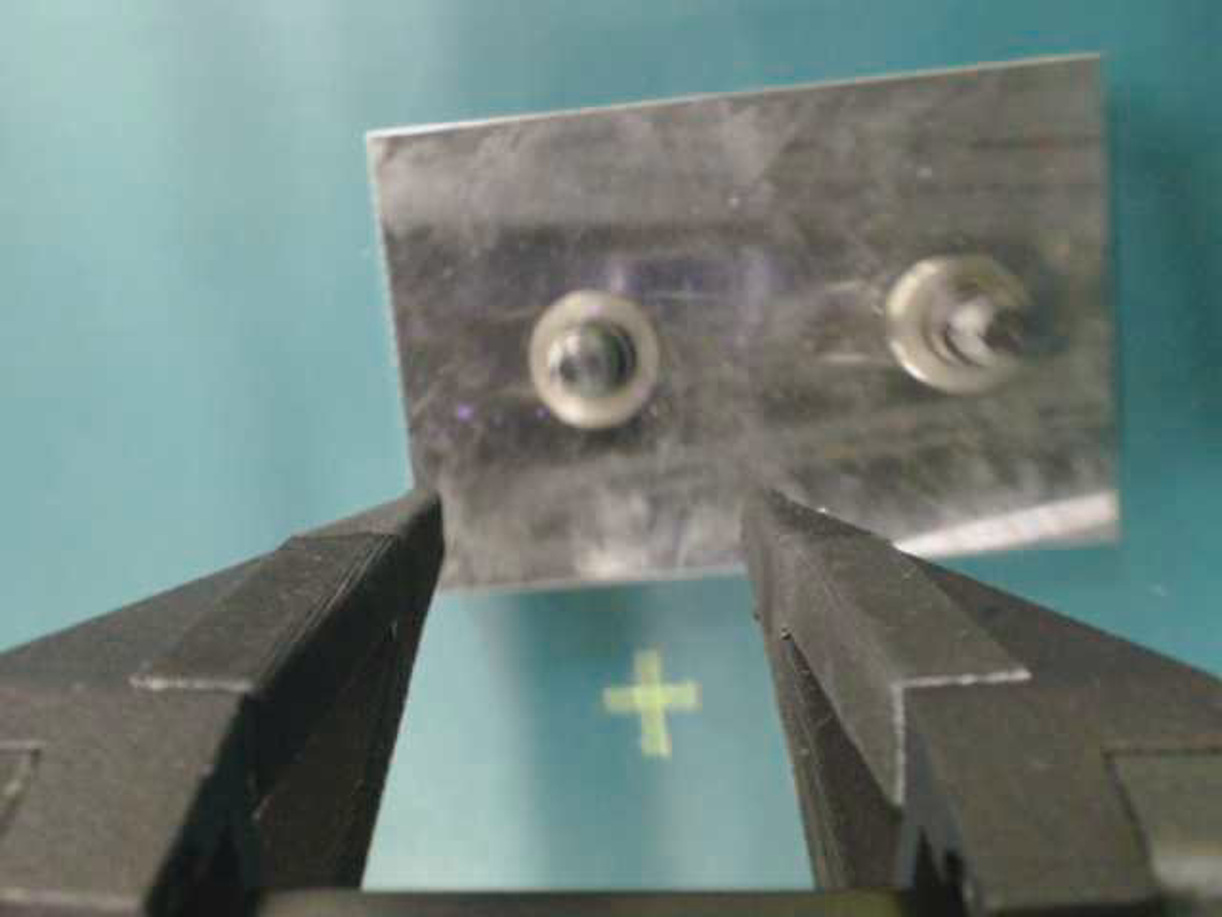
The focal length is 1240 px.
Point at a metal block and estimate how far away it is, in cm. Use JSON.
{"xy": [764, 287], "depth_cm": 25.8}
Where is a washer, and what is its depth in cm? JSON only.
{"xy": [556, 373], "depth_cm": 21.0}
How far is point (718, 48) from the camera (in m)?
0.28
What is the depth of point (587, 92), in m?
0.28
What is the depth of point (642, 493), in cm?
26.7
